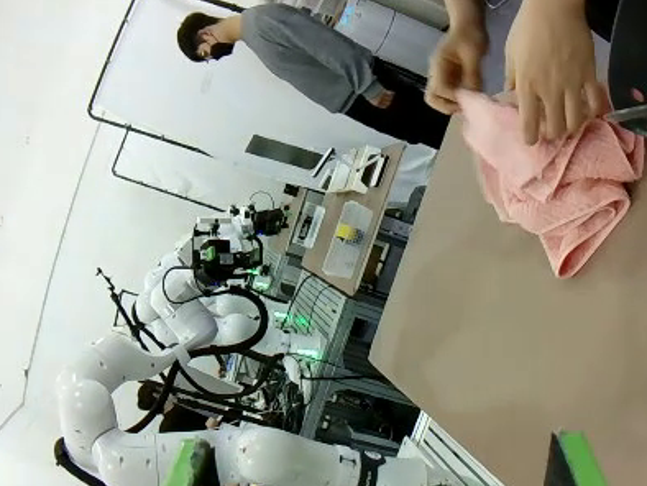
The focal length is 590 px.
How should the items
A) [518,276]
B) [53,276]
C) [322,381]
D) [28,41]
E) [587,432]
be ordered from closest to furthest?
[587,432], [518,276], [322,381], [28,41], [53,276]

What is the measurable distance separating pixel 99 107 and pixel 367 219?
94.03 inches

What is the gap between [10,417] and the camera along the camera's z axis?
4130mm

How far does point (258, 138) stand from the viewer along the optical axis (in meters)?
3.874

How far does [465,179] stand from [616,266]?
0.520 meters

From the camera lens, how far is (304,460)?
104.0 cm

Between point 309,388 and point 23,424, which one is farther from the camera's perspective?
point 23,424

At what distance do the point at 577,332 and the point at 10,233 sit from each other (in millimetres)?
4051

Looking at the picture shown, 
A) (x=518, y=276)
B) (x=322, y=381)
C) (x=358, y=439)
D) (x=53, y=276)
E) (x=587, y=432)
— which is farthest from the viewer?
(x=53, y=276)

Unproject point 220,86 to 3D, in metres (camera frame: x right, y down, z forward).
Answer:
(-0.696, -1.059, 3.887)

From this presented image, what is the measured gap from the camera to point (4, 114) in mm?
3669

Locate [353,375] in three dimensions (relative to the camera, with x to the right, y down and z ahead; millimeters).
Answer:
(116, 512, 2268)

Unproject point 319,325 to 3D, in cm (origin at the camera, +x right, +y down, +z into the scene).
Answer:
(-1.9, 35.0, 250.6)

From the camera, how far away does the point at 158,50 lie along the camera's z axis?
12.269 feet

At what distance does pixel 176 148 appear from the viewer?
13.054 feet

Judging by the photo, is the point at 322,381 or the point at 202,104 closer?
the point at 322,381

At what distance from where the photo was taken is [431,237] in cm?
118.2

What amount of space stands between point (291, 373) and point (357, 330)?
34.4cm

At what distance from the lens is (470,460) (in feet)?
3.306

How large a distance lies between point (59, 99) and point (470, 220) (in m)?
3.552

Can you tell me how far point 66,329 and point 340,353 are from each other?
8.539 feet

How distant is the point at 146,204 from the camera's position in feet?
13.075
